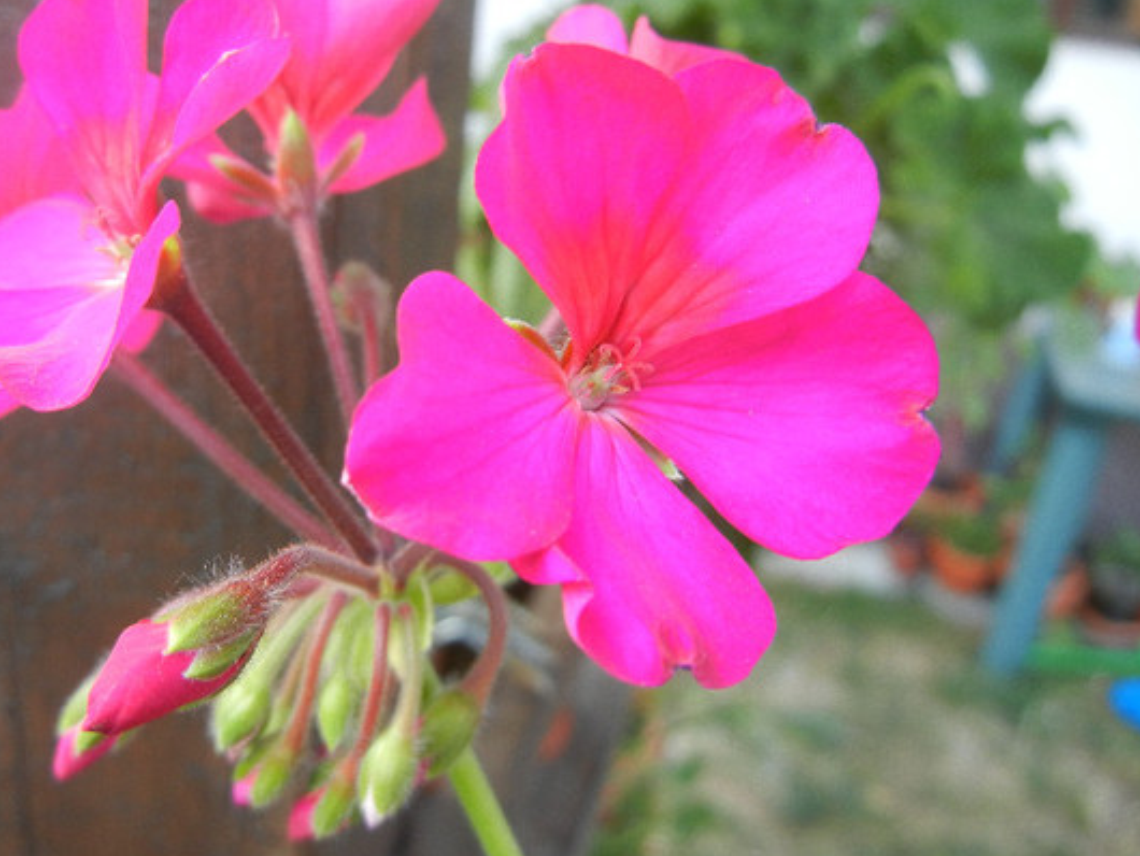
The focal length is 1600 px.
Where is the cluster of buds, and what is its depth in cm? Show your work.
Position in the image: (300, 682)
Edge pixels: (72, 695), (493, 674)
Size in the image = √((493 − 72)² + (695 − 674)²) = 422 px
Actual size ≈ 3.9 cm
Distance = focal length × actual size ÷ size in the image = 1600 × 3.9 ÷ 422 = 14.8 cm
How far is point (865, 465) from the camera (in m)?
0.121
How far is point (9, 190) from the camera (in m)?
0.149
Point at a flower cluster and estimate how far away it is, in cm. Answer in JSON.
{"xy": [469, 392], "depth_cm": 11.8}
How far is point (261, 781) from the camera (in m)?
0.151
